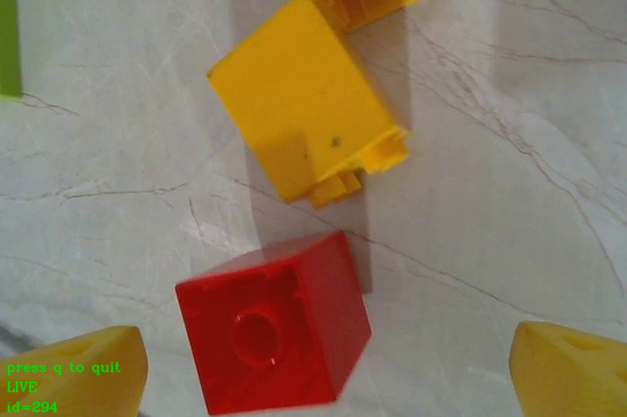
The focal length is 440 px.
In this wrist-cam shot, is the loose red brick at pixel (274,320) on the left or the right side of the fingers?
left
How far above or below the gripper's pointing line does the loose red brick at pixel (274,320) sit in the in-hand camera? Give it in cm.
0.2 up
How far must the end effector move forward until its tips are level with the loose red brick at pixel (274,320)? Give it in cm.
0.6
